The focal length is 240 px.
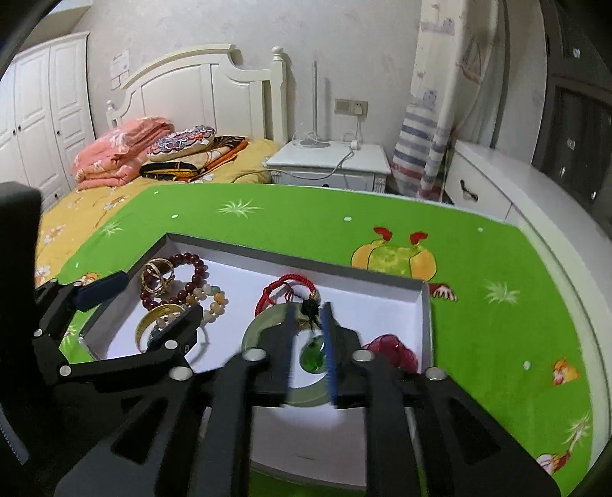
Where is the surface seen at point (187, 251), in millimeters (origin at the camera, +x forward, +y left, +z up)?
(254, 142, 1)

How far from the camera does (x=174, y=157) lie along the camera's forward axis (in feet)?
2.918

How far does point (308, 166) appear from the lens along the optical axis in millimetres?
921

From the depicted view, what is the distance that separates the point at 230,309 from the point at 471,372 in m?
0.225

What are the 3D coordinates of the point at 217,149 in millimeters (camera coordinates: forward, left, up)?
(1010, 439, 500)

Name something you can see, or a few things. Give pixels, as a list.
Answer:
- dark green teardrop pendant (314, 357)
- red braided cord (285, 286)

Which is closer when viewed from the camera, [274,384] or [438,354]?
[274,384]

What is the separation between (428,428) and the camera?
0.046m

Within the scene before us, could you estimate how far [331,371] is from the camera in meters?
0.072

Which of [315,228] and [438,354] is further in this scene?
[315,228]

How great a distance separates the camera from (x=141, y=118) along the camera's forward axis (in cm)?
103.9

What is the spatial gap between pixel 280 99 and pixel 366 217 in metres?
1.077

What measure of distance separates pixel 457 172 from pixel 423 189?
16.2cm

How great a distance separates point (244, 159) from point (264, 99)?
0.408 meters

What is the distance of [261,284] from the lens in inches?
8.92

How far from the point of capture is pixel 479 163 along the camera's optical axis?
1.561ft

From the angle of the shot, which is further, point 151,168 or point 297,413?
point 151,168

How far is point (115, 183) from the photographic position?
0.943m
